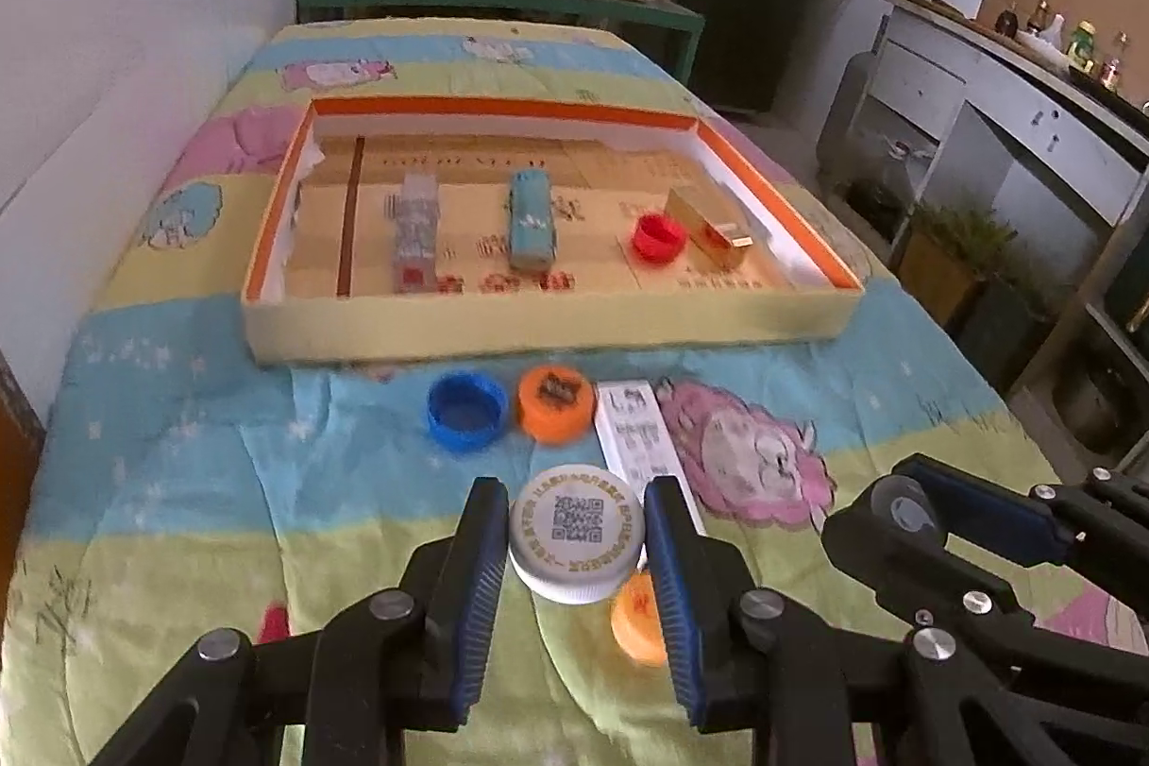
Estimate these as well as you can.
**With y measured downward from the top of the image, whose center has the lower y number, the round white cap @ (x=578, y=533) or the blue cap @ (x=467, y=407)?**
the blue cap

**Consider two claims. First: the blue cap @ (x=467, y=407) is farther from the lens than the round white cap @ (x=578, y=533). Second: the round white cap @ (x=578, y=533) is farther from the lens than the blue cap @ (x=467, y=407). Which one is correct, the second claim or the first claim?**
the first claim

